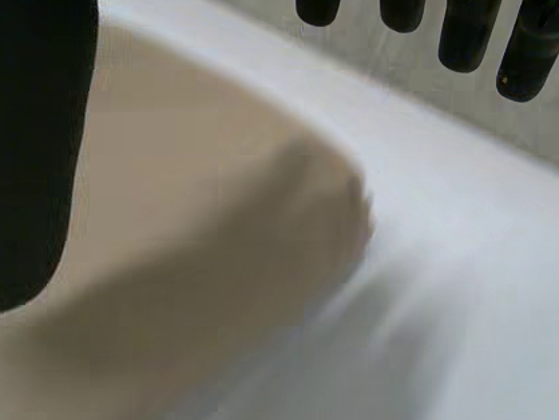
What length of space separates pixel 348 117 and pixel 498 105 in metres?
0.19

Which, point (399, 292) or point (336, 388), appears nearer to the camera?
point (336, 388)

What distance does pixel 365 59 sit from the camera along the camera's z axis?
614 millimetres

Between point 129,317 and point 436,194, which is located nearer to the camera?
point 129,317

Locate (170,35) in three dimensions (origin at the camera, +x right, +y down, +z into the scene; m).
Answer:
(-0.104, -0.168, 0.511)

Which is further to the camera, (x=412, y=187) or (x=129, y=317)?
(x=412, y=187)

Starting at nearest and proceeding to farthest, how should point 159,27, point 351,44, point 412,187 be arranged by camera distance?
point 412,187
point 159,27
point 351,44

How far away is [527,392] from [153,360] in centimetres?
16.0

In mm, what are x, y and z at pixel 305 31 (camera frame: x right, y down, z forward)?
(32, -218, 644)

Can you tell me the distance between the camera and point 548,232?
1.272 ft

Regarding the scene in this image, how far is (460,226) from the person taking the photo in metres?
0.34

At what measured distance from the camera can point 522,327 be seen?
26.5 centimetres

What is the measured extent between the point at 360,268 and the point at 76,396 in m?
0.15

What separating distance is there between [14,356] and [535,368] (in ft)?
0.71

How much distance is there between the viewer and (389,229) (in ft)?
1.02

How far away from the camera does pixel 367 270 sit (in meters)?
0.27

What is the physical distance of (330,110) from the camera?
46.5 centimetres

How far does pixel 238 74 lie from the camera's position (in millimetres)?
470

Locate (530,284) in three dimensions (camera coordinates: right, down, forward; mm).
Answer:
(149, 44, 307)

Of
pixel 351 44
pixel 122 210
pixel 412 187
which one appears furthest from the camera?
pixel 351 44

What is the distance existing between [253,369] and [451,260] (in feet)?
0.52

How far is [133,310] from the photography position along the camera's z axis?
20.0 cm

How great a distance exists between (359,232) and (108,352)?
159 mm
